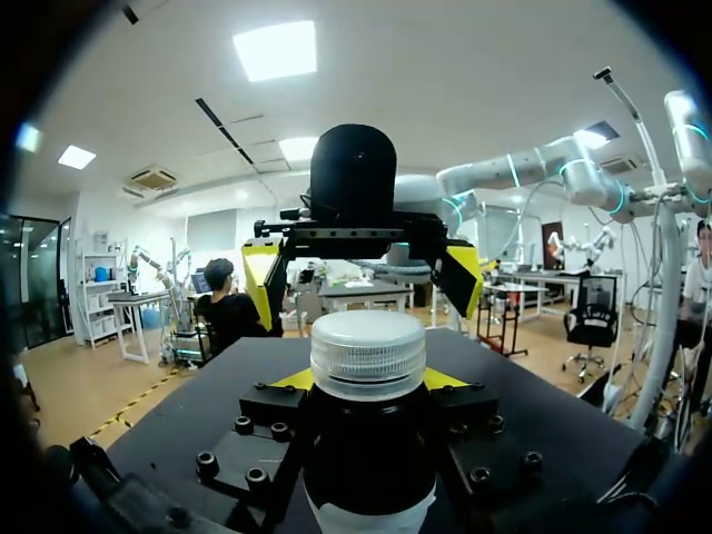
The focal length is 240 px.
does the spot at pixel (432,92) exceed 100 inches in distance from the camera no
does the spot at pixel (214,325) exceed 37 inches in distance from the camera yes
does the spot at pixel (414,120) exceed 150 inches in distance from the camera no
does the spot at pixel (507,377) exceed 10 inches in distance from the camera yes
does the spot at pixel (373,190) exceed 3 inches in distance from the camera yes
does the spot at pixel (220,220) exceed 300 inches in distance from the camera no
